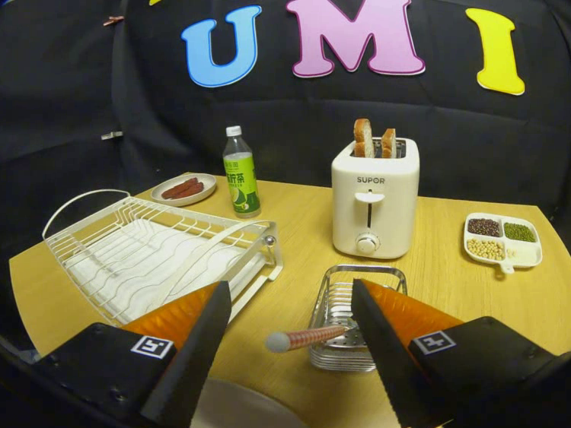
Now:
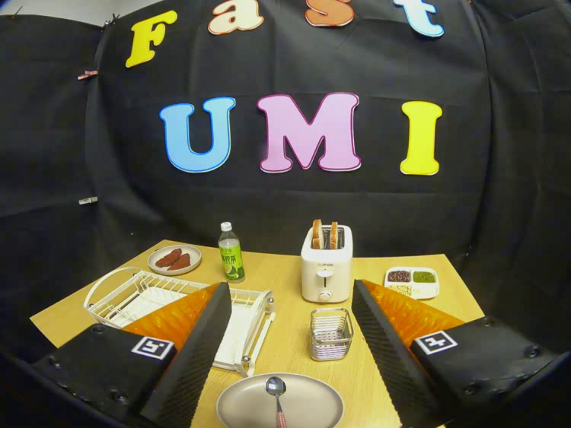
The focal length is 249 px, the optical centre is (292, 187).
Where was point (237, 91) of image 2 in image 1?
[263, 0]
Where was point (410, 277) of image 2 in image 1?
[501, 231]
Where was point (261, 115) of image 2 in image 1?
[291, 17]
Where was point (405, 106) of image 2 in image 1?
[470, 12]
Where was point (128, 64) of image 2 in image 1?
[151, 2]
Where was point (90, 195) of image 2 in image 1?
[113, 130]
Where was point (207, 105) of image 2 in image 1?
[230, 16]
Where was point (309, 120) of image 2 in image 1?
[351, 17]
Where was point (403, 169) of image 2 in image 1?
[481, 81]
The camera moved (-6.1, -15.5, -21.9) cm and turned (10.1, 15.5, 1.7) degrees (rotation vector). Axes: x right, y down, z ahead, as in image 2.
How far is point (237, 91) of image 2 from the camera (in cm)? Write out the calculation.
Same point in image 1: (263, 0)
Lens distortion: too large to triangulate
Depth: about 81.1 cm
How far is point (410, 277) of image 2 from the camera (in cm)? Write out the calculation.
Same point in image 1: (501, 231)
Lens distortion: too large to triangulate
Depth: about 61.0 cm
